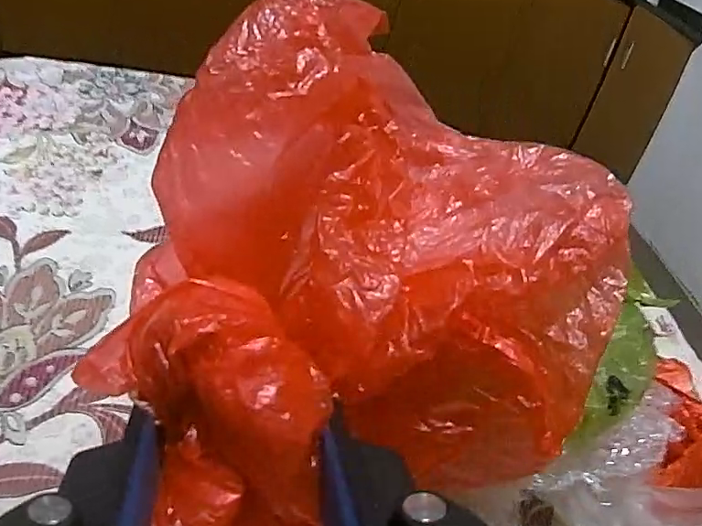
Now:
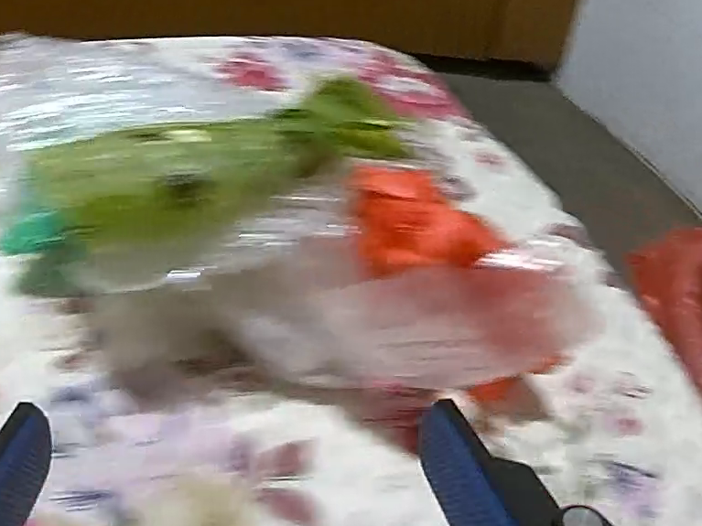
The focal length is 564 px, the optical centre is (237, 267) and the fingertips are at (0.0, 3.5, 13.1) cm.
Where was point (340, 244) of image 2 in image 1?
[677, 446]
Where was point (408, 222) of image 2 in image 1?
out of view
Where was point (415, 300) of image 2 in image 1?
out of view
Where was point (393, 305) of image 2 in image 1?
out of view
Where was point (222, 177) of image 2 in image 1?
[628, 382]
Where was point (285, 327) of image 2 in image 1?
[598, 499]
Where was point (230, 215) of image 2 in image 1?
[625, 416]
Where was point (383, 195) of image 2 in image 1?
[681, 394]
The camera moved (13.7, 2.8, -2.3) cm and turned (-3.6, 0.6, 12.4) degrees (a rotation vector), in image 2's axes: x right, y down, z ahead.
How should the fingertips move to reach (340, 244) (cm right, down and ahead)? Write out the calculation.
Match in image 1: (677, 446)
Lens distortion: too large to triangulate
Estimated depth ≈ 17.8 cm
Right of the camera = (x − centre x) × depth ÷ focal length = (340 − 237) × 17.8 ÷ 564 = 3.3 cm
Down from the camera = (y − centre y) × depth ÷ focal length = (244 − 267) × 17.8 ÷ 564 = -0.7 cm
From the fingertips = (right, down, depth) − fingertips = (3.3, -0.7, 17.8) − (0.0, 3.5, 13.1) = (3.3, -4.2, 4.7) cm
Would closing now pinch that exact spot? no
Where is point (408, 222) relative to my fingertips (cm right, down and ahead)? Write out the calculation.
Match in image 1: out of view, so can't triangulate
Estimated depth ≈ 19.3 cm
Right of the camera ≈ 6.1 cm
Down from the camera ≈ -1.6 cm
From the fingertips = (right, down, depth) − fingertips = (6.1, -1.6, 19.3) − (0.0, 3.5, 13.1) = (6.1, -5.1, 6.2) cm
Would closing now pinch that exact spot? no
